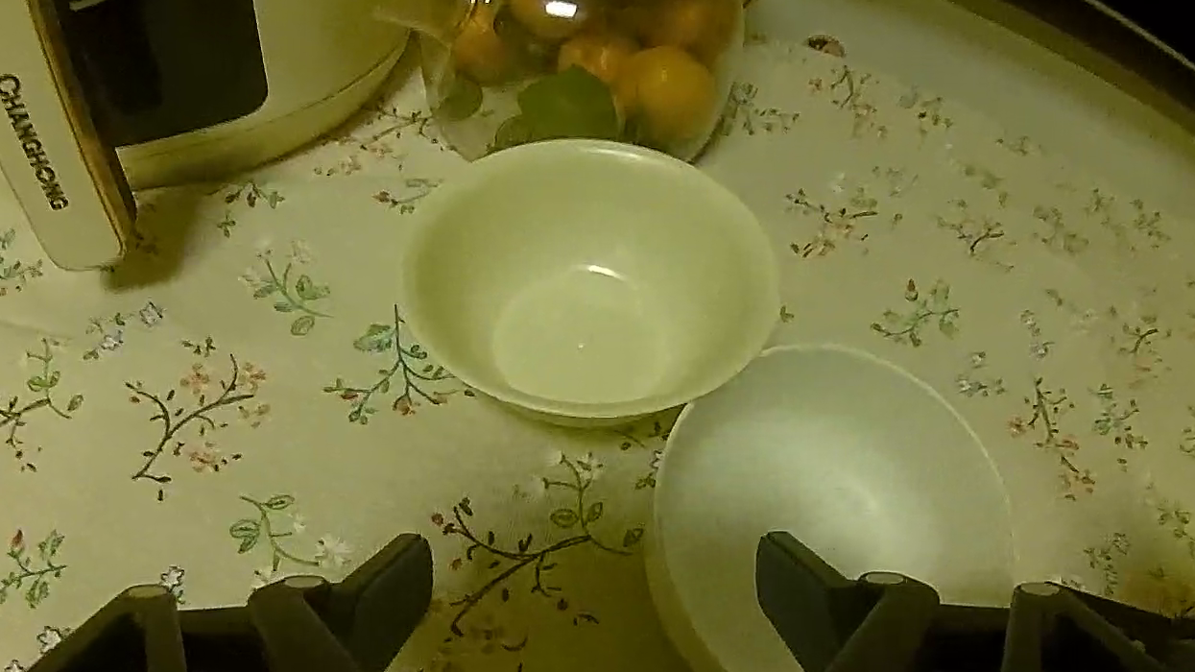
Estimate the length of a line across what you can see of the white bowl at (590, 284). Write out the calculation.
Real span ≈ 11.7 cm
Edges: (402, 282), (777, 282)
Apparent span = 777 − 402 = 375 px
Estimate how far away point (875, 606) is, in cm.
9.2
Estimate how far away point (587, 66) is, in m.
0.276
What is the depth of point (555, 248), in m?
0.260
